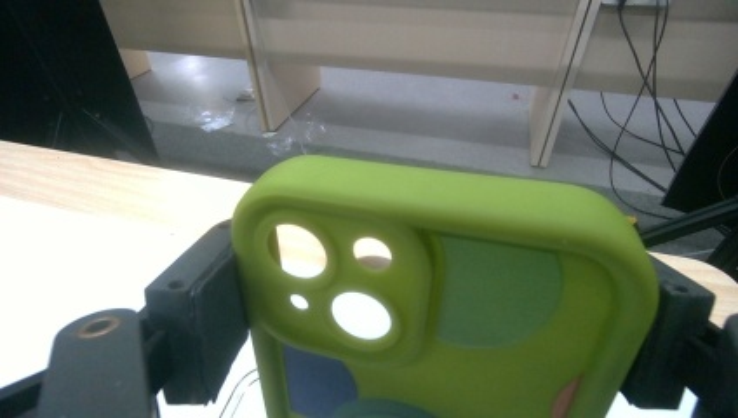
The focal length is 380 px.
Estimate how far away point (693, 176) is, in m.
1.034
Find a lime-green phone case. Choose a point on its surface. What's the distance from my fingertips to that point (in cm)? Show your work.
Where the fingertips would meet: at (398, 231), depth ~ 11.2 cm
Lime-green phone case: at (477, 317), depth ~ 6.2 cm
Forward = object depth - fingertip depth = 6.2 - 11.2 = -5.0 cm
Right of the fingertips ~ 0.9 cm
Down from the fingertips ~ 1.1 cm
Distance = sqrt(forward**2 + right**2 + down**2) = sqrt((-5.0)**2 + 0.9**2 + 1.1**2) = 5.2 cm
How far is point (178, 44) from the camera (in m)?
1.616
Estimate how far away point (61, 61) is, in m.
1.149
